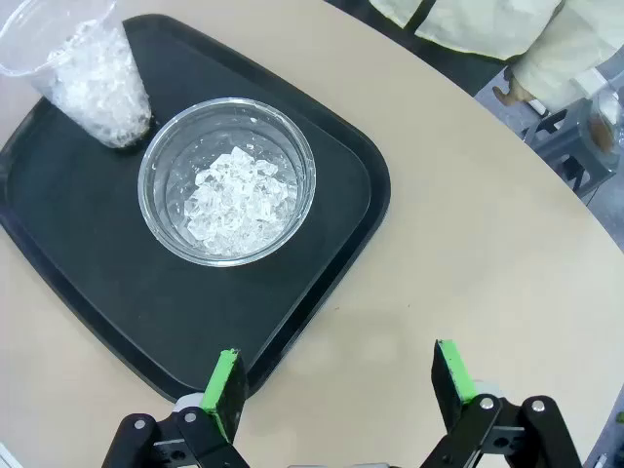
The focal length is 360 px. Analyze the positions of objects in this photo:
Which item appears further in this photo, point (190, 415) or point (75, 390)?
point (75, 390)

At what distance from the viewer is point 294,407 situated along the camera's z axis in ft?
0.823

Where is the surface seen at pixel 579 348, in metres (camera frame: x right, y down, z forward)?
(0.259, 0.098, 0.255)

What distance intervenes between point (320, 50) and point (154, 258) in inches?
9.57

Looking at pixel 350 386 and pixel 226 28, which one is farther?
pixel 226 28

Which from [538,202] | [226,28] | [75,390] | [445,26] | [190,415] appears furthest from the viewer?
[445,26]

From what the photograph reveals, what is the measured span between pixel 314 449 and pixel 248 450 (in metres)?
0.052

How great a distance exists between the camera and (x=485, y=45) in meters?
0.387

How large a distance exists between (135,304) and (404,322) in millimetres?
214

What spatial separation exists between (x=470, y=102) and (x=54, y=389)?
47.6 centimetres

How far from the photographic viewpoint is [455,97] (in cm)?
29.8

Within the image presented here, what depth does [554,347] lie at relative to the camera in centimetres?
25.6

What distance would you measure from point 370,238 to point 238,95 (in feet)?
0.567

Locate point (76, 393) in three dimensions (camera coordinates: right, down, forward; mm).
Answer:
(-203, 132, 250)

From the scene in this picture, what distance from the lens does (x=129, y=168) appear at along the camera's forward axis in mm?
285

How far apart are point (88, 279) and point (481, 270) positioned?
333mm

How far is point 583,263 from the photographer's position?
0.884 ft

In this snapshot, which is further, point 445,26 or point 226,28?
point 445,26

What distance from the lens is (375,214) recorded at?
0.274m

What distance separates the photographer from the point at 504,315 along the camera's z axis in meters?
0.262

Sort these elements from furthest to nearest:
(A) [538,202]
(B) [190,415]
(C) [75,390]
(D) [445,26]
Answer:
1. (D) [445,26]
2. (A) [538,202]
3. (C) [75,390]
4. (B) [190,415]

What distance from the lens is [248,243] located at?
25.3cm

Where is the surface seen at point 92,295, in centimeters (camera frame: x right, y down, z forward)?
(-18.3, 4.4, 26.6)
